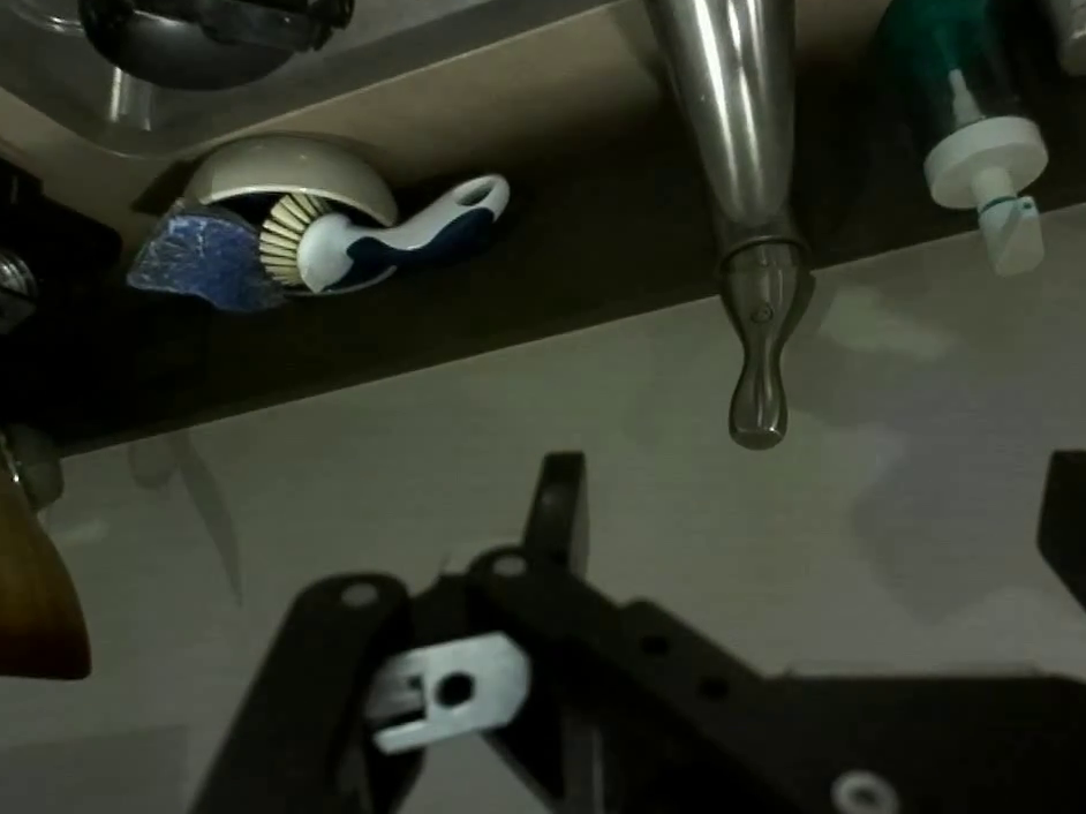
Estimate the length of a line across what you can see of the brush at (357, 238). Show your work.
Physical size: about 14.0 cm
Edge pixels: (260, 248), (492, 226)
Apparent size = sqrt((492 - 260)^2 + (248 - 226)^2) = 233 px
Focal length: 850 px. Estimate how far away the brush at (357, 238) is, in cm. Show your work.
Distance from the camera = focal length * physical size / apparent size = 850 * 14.0 / 233 = 51.1 cm
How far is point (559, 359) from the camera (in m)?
0.570
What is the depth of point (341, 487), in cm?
58.5
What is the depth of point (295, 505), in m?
0.590
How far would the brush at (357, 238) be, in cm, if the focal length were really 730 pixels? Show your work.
Distance from the camera = focal length * physical size / apparent size = 730 * 14.0 / 233 = 43.9 cm
